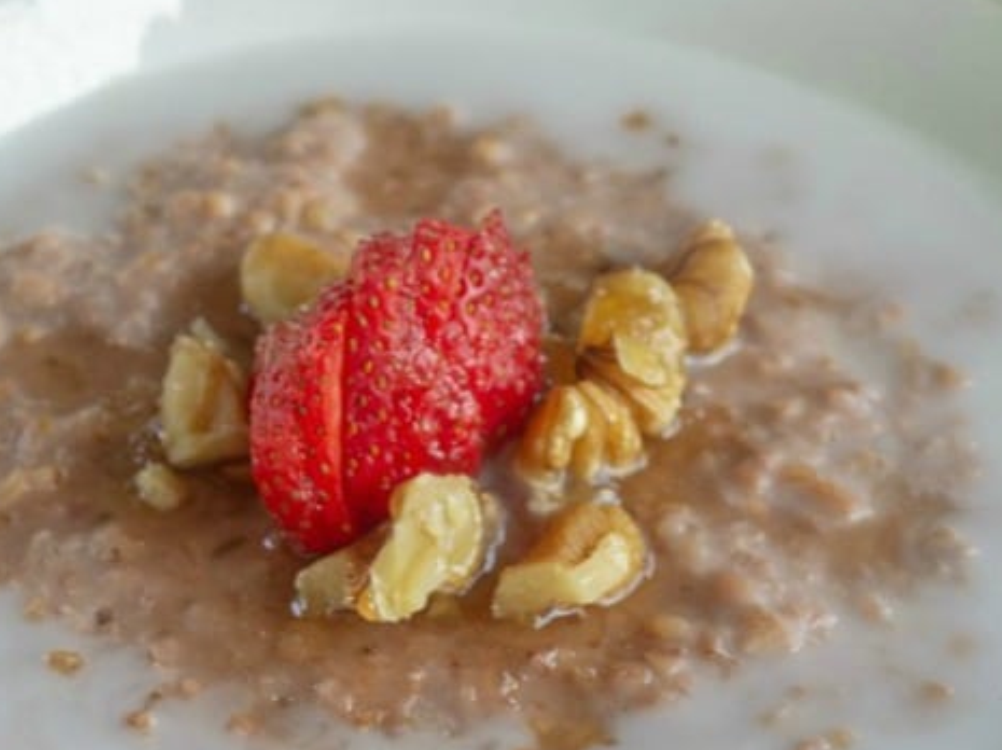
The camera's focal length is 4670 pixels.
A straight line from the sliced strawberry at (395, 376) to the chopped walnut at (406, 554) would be 2.0 cm long.
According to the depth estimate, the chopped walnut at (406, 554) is 48.7 cm from the camera.
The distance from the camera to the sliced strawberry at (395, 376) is 49.6 cm.
